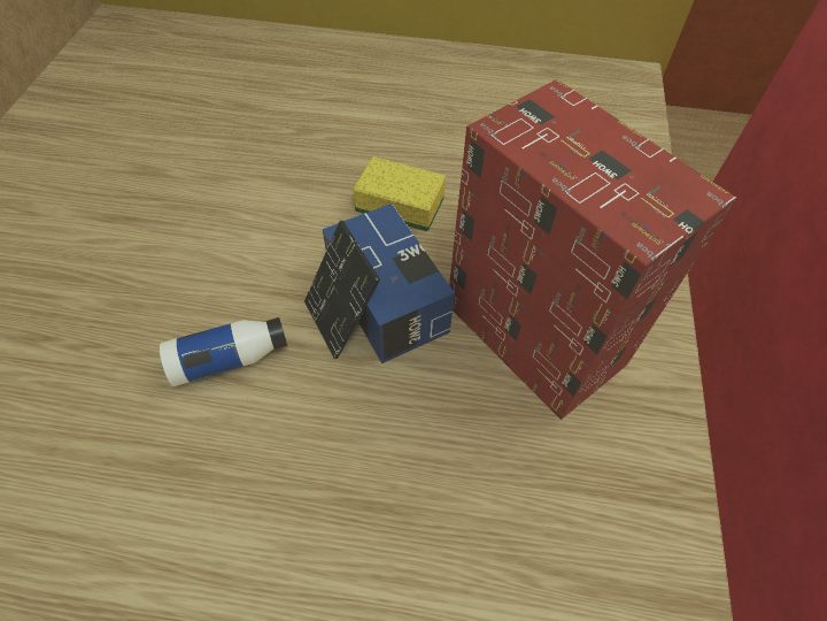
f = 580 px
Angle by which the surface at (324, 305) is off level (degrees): 63 degrees
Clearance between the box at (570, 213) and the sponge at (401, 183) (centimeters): 9.3 centimetres
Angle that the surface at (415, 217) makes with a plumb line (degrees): 1 degree
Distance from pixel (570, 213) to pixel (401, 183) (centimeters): 31.6 centimetres
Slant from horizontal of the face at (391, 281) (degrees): 0 degrees
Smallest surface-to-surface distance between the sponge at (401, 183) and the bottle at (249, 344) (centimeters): 18.0 centimetres
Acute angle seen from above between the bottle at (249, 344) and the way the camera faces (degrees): 69 degrees
